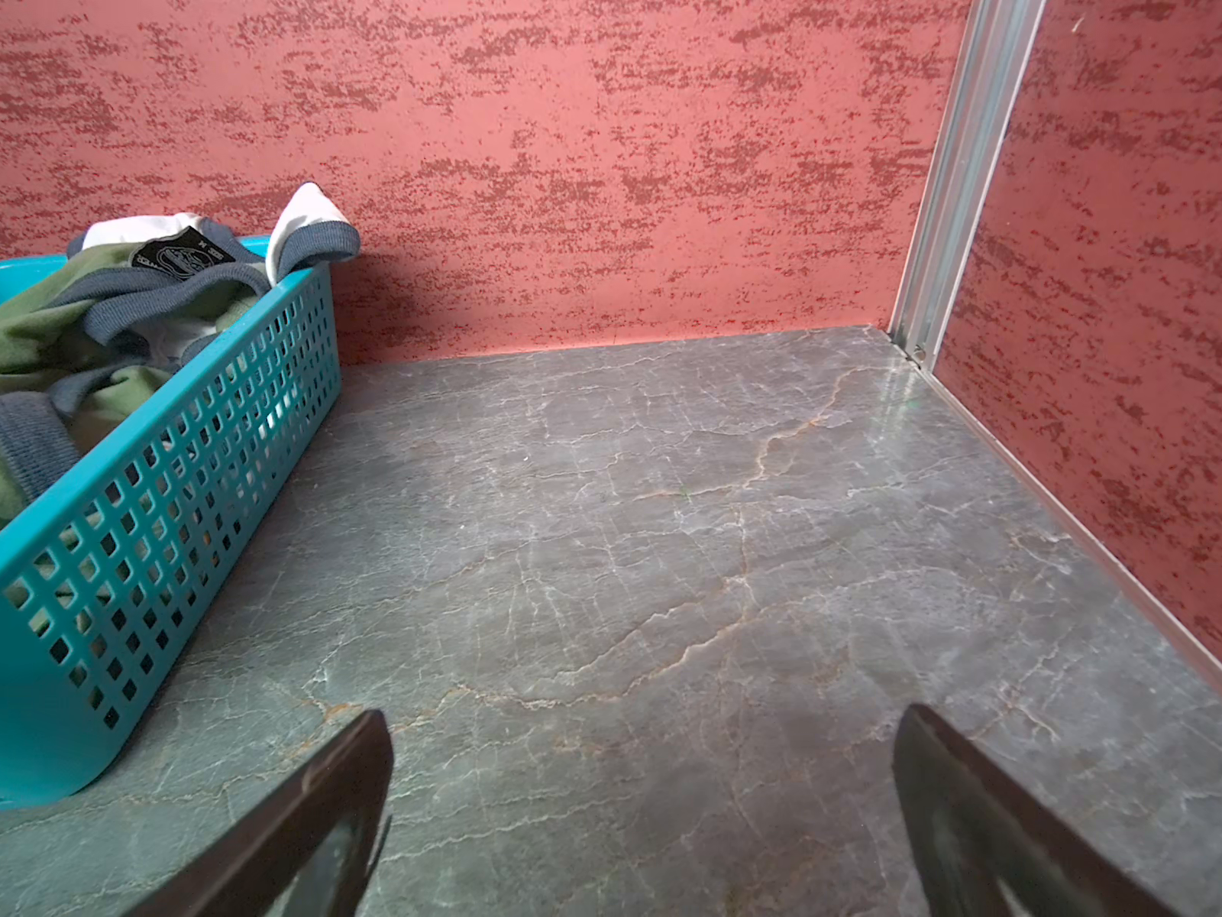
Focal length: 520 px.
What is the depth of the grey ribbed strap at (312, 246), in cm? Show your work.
Physical size ≈ 4.8 cm
Edge pixels: (279, 256), (358, 233)
Apparent size = sqrt((358 - 279)^2 + (256 - 233)^2) = 82 px
Depth = focal length * physical size / apparent size = 520 * 4.8 / 82 = 30.4 cm
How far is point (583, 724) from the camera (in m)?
0.204
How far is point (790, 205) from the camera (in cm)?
41.7
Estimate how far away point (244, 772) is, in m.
0.197
